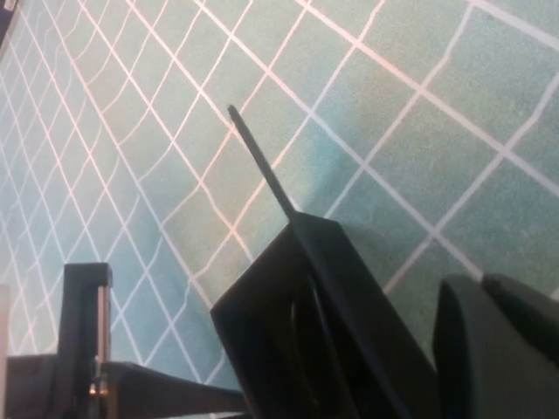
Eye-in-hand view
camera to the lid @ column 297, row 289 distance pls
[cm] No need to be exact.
Roughly 23 cm.
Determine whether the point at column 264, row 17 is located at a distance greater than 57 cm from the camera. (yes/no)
No.
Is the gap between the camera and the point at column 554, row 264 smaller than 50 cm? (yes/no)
Yes.
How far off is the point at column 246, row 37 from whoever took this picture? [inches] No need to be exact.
Roughly 15 in.
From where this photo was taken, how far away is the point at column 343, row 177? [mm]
Roughly 283 mm.
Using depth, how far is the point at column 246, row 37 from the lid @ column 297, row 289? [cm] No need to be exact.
Roughly 21 cm.
